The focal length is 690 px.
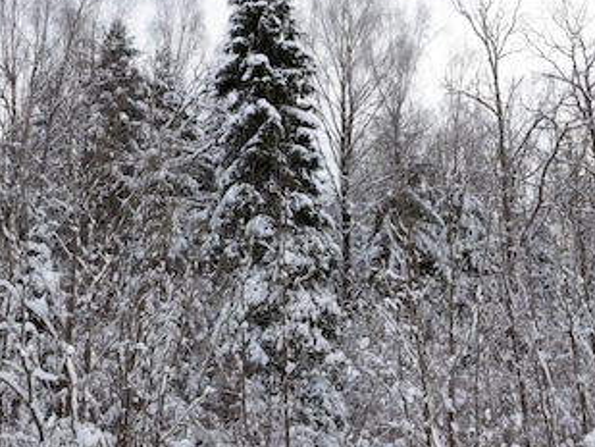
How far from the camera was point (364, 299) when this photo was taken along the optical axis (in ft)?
40.7

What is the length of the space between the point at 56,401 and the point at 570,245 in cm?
737

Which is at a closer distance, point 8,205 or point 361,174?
point 8,205

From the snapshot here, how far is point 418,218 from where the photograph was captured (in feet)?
50.7

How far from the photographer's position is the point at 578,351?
9.95m

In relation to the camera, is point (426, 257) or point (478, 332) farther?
point (426, 257)

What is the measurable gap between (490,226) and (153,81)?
6519 millimetres

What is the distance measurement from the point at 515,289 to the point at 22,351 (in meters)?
6.92

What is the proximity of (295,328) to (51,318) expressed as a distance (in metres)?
3.93

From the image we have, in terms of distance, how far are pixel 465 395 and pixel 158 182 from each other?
203 inches

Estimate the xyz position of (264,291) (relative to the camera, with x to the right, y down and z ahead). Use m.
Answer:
(-0.52, 1.05, 10.64)

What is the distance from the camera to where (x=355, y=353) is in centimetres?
1241

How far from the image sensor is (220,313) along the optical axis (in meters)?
9.88

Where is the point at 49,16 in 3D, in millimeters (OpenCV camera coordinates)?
(-4632, -3859, 12464)

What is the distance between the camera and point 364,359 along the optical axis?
11.4 meters

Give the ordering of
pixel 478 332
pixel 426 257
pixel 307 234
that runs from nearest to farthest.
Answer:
pixel 478 332
pixel 307 234
pixel 426 257

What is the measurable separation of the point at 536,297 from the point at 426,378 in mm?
3044

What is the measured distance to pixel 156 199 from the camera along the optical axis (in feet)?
32.5

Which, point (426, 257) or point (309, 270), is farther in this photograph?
point (426, 257)

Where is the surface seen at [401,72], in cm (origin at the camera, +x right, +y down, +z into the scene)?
(267, -393, 1804)

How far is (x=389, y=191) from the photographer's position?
1513 cm

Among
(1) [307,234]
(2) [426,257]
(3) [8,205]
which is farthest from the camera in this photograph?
(2) [426,257]

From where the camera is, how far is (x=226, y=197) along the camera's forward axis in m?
11.4
